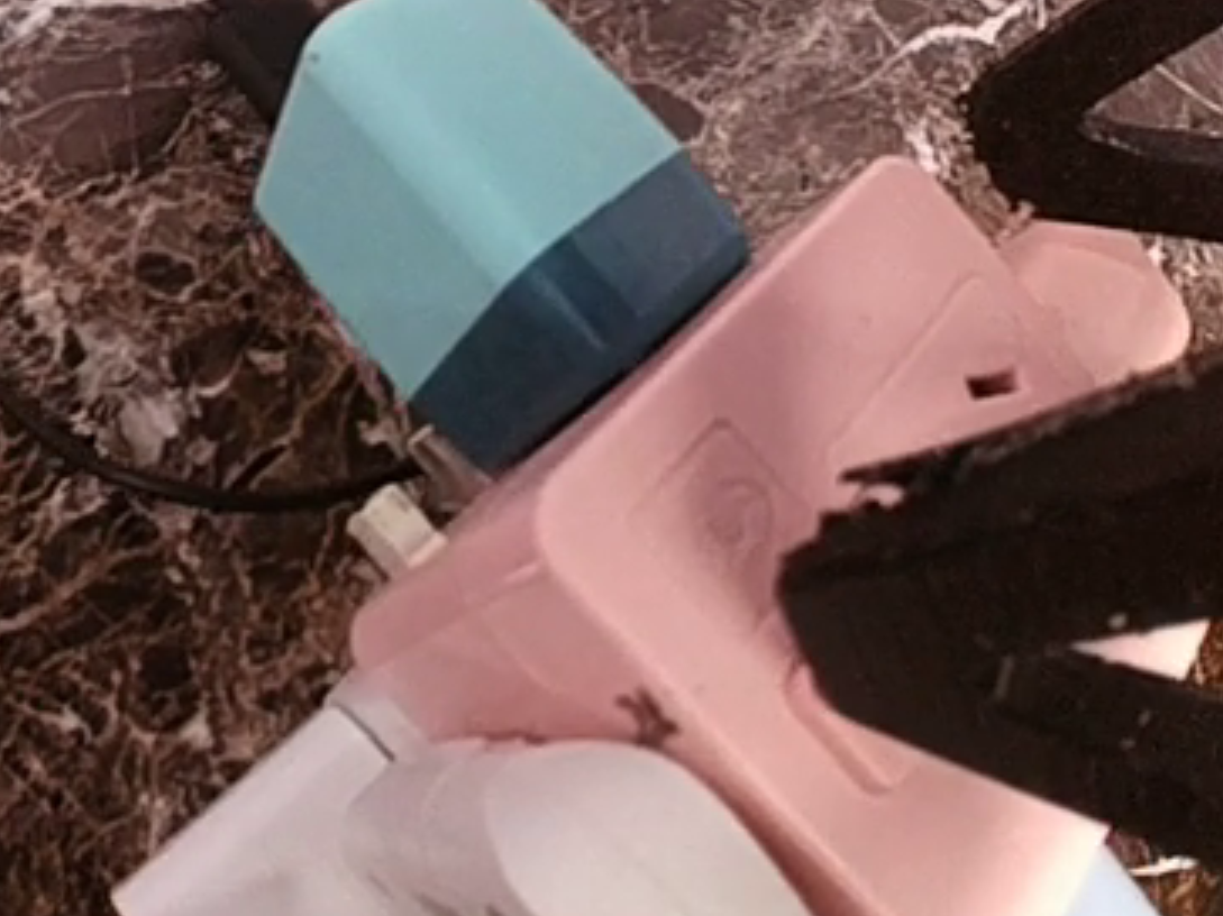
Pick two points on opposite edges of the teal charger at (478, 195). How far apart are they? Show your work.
Actual size: about 3.8 cm
Endpoints: (342, 315), (616, 75)
Apparent size = sqrt((616 - 342)^2 + (315 - 75)^2) = 364 px
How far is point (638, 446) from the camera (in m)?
0.086
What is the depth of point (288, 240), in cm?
12.3
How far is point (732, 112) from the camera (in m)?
0.256
